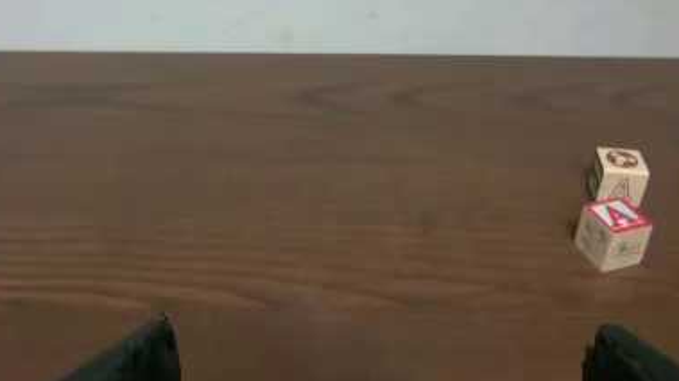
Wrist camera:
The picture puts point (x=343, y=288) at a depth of 33 centimetres.
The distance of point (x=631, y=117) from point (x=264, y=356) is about 37 centimetres.
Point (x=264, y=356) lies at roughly 30 centimetres from the camera.
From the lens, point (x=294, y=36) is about 58 centimetres away.
